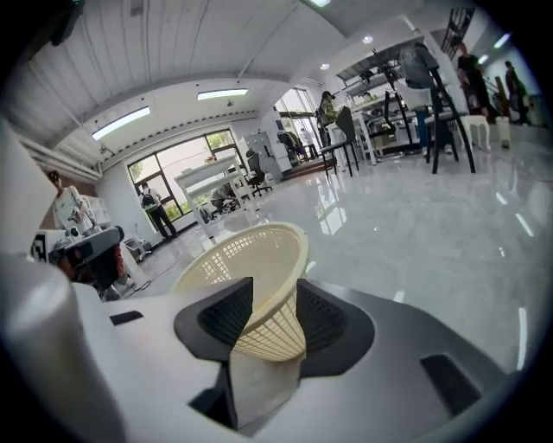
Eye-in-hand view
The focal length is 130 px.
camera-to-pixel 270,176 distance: 13.6 feet
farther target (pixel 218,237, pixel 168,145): Pixel 168,145
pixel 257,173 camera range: 10.3 feet
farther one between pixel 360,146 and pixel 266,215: Pixel 360,146
